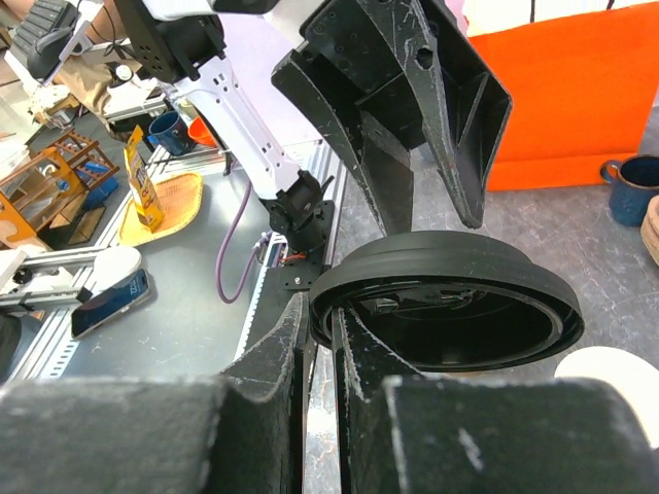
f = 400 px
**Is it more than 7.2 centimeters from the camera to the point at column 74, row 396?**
no

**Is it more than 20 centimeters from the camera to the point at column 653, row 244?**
yes

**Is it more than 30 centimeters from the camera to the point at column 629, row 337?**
yes

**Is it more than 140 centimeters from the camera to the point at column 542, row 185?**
no

